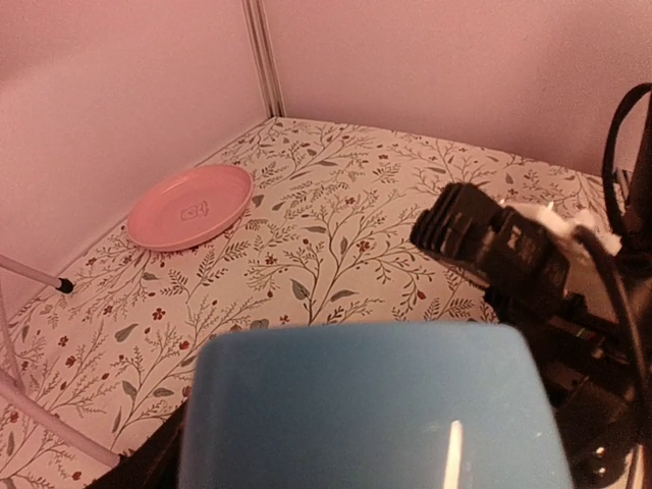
Operator: What's the z-distance of pixel <506, 307> from the camera in cm? Digits only.
Robot: 15.7
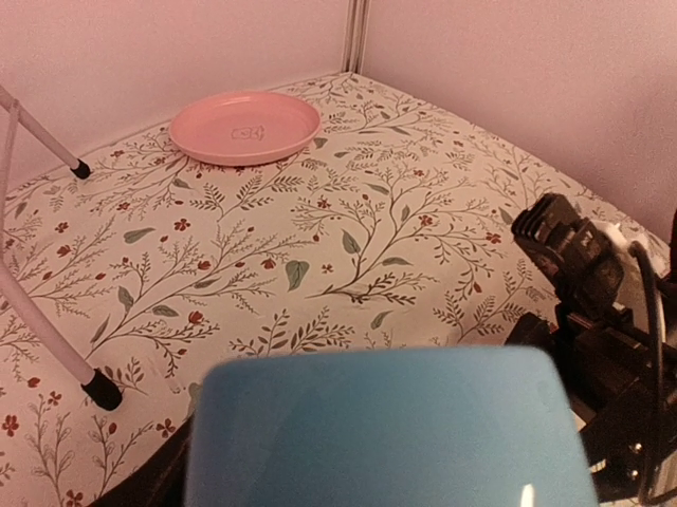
Operator: What's the z-distance of pixel <625, 420> from the camera in cm? Digits only.
Robot: 9.7
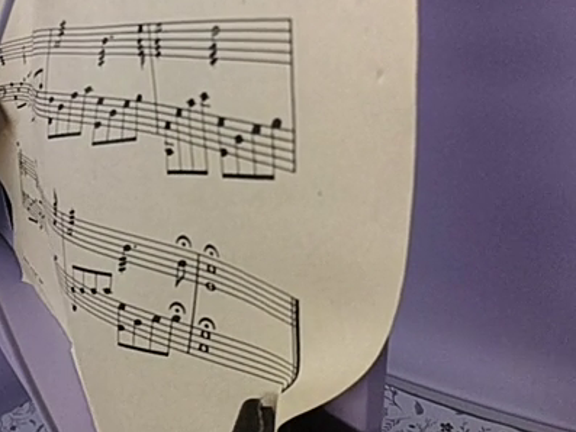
Operator: What's the z-distance of pixel <354, 76> from the camera in cm? Digits only.
Robot: 6.6
